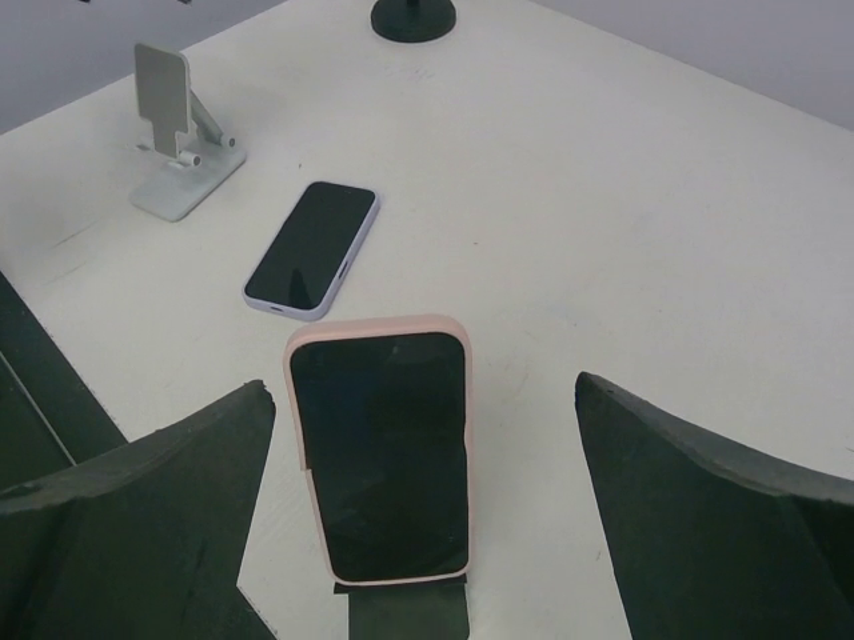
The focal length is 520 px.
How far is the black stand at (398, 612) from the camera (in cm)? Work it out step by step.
Real size ≈ 7.0 cm
Endpoints: (348, 616), (468, 607)
Apparent size = sqrt((468 - 348)^2 + (616 - 607)^2) = 120 px
Depth = focal length * real size / apparent size = 520 * 7.0 / 120 = 30.3 cm
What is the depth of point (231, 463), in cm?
11.7
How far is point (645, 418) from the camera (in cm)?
10.6
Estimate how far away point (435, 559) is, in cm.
25.9
